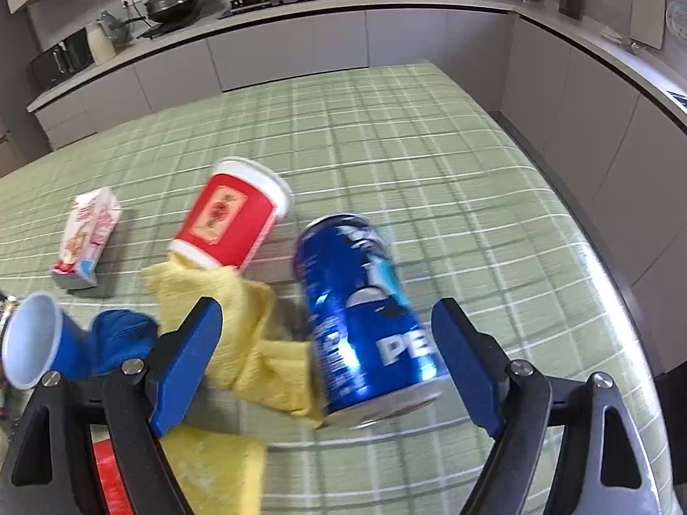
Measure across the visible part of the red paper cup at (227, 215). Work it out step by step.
True size ~ 5.4 cm
Edges: (197, 197), (265, 237)
Size in the image = sqrt((265 - 197)**2 + (237 - 197)**2) = 79 px
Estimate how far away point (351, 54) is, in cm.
139.8
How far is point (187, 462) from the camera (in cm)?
11.5
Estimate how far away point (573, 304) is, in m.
0.168
